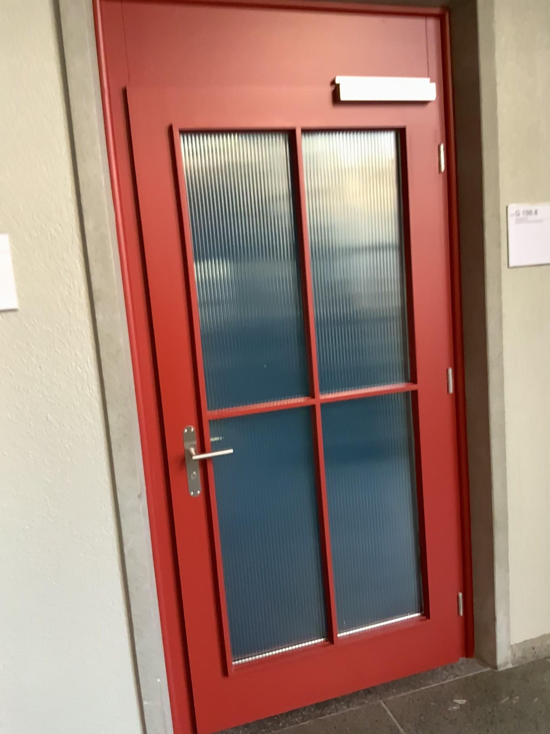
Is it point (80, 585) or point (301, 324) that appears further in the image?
point (301, 324)

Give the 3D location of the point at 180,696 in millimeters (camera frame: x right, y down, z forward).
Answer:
(-321, 1112, 2066)

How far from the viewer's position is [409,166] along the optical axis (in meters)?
2.10

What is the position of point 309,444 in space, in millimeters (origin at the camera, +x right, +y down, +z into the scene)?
(114, 273, 2117)

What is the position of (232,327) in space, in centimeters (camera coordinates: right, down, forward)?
(-14, -12, 199)

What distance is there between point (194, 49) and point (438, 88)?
84 centimetres

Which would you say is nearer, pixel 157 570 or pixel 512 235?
pixel 157 570

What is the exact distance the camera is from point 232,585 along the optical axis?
2094 mm

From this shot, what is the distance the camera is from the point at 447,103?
2127 millimetres

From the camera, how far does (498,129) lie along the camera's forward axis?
82.7 inches

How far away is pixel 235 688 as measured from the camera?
6.93 ft

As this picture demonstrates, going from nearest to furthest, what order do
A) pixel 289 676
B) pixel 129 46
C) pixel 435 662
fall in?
pixel 129 46 < pixel 289 676 < pixel 435 662

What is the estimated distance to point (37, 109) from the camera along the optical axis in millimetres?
1667

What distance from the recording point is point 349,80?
6.60 ft

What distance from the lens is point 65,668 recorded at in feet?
6.11

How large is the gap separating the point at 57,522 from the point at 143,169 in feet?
3.52

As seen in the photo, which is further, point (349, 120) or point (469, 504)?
point (469, 504)

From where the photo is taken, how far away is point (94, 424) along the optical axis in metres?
1.81

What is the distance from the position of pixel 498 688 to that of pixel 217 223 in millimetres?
2208

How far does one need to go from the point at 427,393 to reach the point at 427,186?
0.72 metres

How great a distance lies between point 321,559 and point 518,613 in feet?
2.83

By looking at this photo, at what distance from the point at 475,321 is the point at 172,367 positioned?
3.49ft

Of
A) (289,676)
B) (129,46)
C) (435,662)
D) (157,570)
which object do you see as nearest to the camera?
(129,46)
